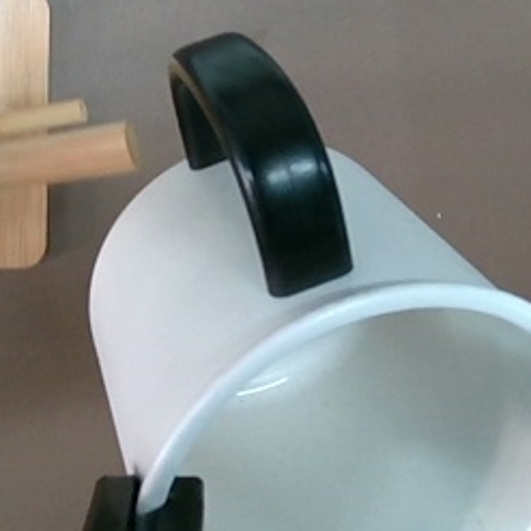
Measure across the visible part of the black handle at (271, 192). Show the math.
Physical span ≈ 5.0 cm
Edges: (210, 40), (310, 290)
Span in the image = √((310 - 210)² + (290 - 40)²) = 269 px
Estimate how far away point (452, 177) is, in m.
0.550
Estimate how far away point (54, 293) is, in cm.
50.7
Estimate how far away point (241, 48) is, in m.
0.154
